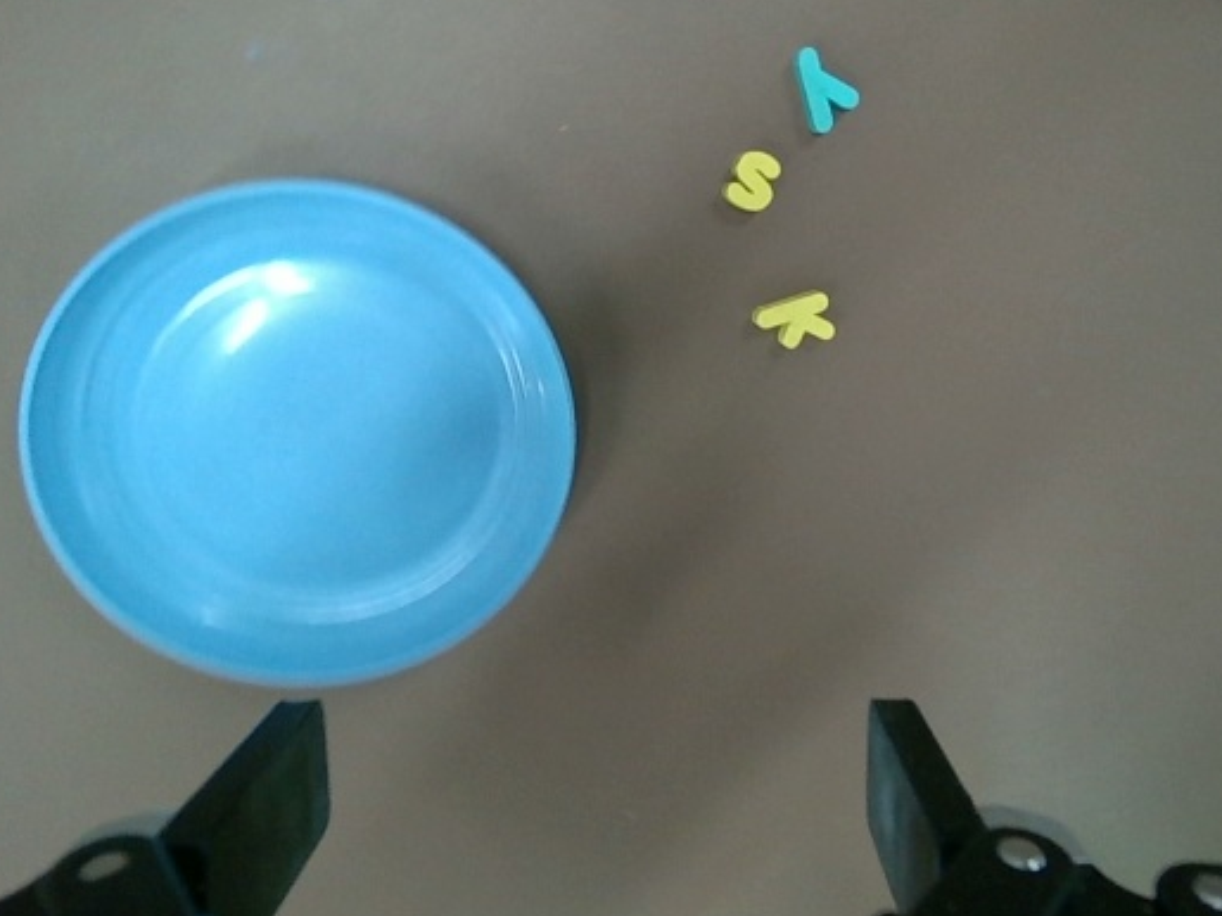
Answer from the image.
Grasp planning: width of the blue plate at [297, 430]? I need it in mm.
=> 199 mm.
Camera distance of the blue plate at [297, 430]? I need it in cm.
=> 36.2 cm.
